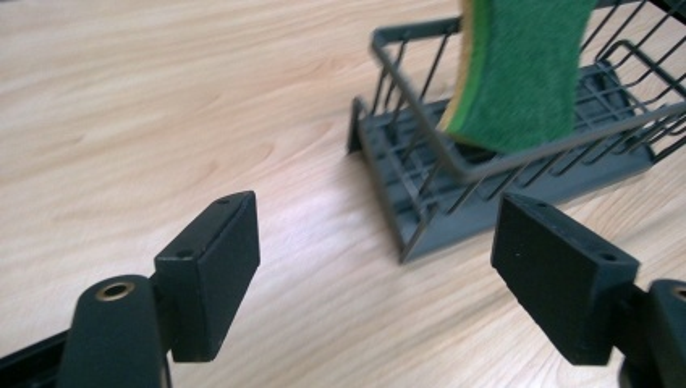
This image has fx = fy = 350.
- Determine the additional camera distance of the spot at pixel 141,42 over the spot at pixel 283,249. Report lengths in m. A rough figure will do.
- 0.08 m
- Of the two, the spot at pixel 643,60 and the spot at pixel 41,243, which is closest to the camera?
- the spot at pixel 41,243
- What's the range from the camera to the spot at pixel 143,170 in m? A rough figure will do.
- 0.24 m
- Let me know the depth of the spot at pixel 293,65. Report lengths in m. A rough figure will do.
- 0.30 m
